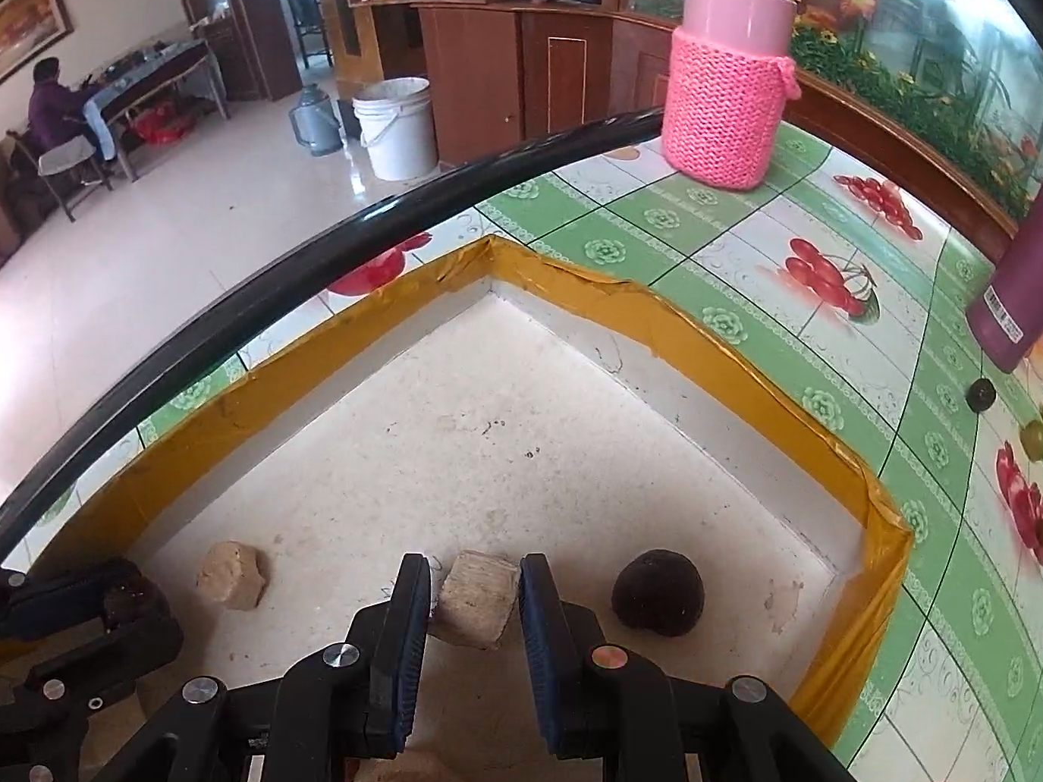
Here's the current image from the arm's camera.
Question: Find a pale beige block. Give the pixel, then the depth in inches.
Answer: (476, 613), 4 in

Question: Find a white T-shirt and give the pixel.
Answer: This image doesn't seem to have a white T-shirt in it.

